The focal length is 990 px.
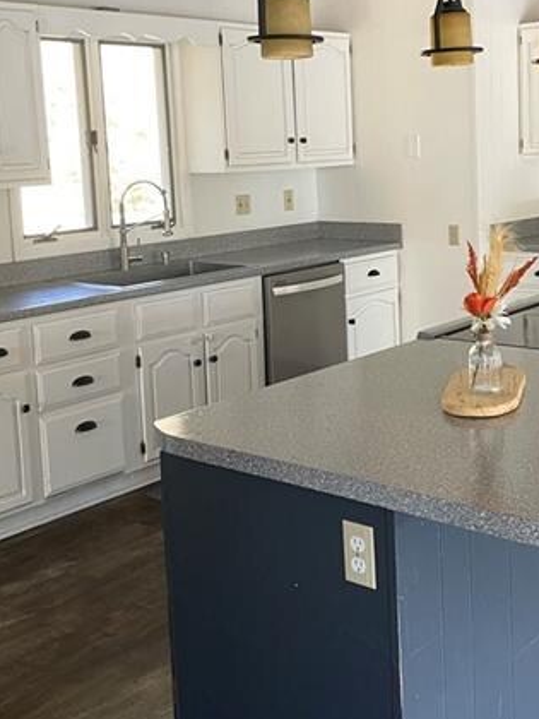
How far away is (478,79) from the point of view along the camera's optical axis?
5.22 meters

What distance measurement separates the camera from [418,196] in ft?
18.2

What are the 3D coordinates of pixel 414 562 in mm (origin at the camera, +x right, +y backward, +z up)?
(267, -1833, -367)

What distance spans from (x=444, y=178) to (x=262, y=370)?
1.53 metres

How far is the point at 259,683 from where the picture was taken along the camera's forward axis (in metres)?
2.10

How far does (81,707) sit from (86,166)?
265cm

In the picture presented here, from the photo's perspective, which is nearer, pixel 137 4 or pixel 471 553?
pixel 471 553

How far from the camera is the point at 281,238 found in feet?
19.2

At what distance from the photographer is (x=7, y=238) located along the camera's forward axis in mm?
4500

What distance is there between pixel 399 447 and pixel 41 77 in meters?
2.95

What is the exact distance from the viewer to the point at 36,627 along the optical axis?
3.39 meters

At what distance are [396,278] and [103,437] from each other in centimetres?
212

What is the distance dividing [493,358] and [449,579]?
51 centimetres

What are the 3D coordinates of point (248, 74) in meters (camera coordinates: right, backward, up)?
(-0.11, -5.08, 1.49)

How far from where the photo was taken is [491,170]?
17.6 feet

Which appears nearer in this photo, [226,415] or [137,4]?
[226,415]

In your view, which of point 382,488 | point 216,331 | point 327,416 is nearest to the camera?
point 382,488

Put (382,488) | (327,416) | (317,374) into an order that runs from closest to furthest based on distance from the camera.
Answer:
(382,488), (327,416), (317,374)

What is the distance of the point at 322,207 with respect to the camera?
606 centimetres

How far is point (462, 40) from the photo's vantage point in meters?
2.50

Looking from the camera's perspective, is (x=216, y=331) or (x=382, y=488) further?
(x=216, y=331)

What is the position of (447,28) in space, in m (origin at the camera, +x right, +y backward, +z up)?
(0.46, -2.50, 0.87)

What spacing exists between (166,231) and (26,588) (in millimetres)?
2088
